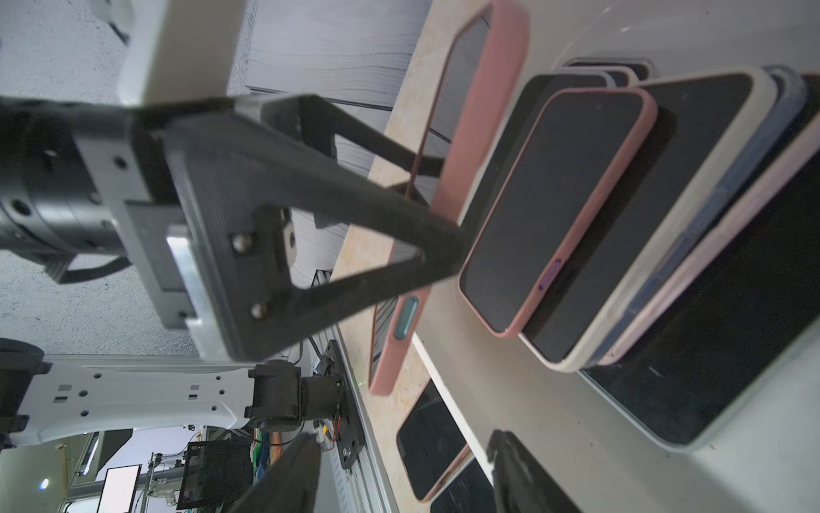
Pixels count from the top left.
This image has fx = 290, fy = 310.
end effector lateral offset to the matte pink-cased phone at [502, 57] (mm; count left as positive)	-27
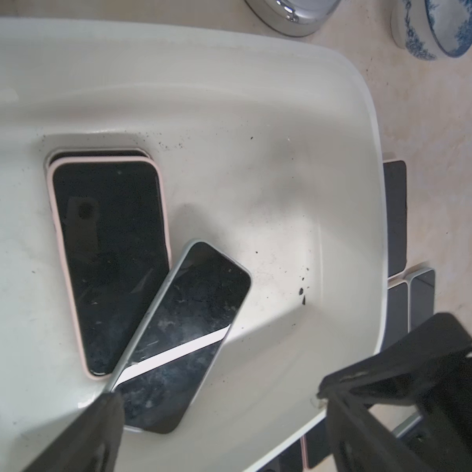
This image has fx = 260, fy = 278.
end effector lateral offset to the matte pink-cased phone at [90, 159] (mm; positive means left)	89
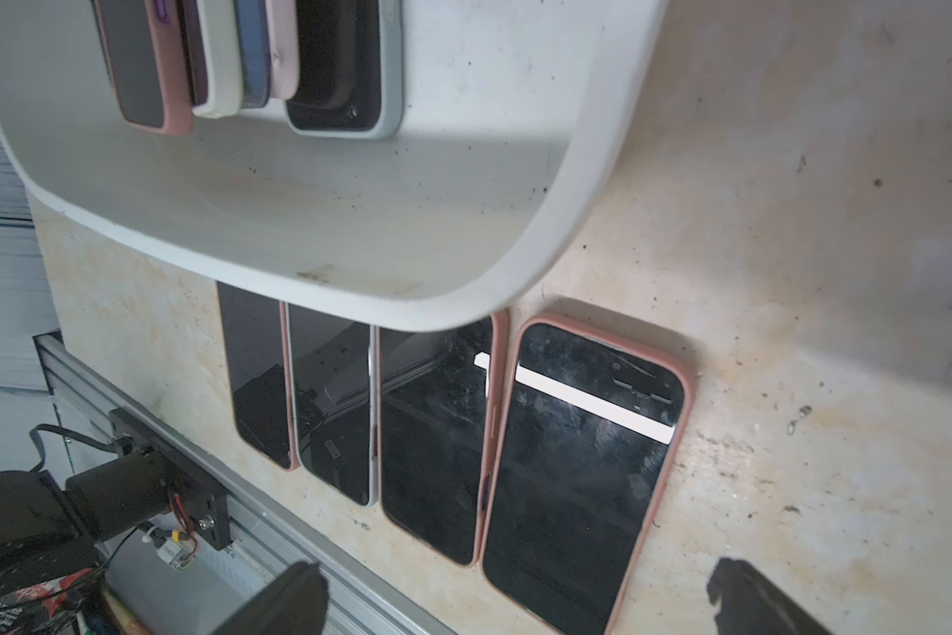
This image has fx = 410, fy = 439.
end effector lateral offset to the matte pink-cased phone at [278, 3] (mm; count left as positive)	100
